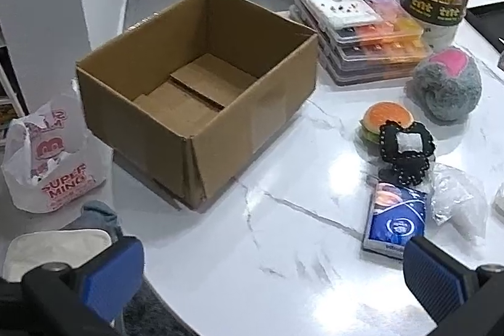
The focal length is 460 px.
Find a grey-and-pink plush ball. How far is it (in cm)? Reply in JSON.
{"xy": [448, 86], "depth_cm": 49.2}
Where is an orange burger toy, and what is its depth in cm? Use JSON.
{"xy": [386, 119], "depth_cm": 46.3}
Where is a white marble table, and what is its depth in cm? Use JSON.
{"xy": [281, 246], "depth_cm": 40.1}
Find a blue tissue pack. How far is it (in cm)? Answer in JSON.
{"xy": [395, 221], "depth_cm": 40.1}
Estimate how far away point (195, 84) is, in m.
0.530
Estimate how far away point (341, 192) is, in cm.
45.0
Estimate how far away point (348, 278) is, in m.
0.382
